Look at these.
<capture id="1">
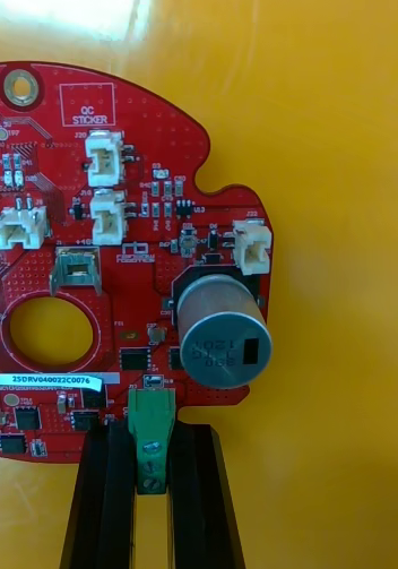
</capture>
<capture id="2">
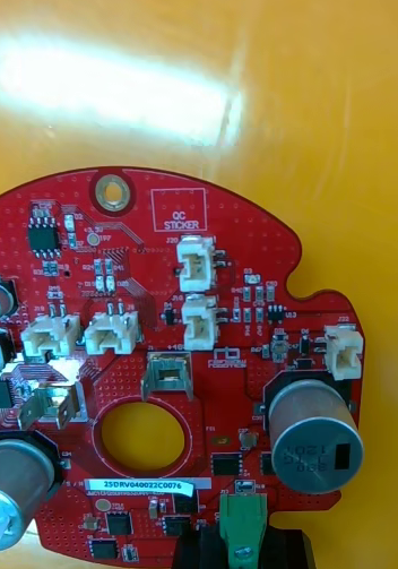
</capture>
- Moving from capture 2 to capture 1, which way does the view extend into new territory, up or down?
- Down.
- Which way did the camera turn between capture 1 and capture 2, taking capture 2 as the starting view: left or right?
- Right.
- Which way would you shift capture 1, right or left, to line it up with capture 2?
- Right.
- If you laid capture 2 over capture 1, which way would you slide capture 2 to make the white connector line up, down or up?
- Up.
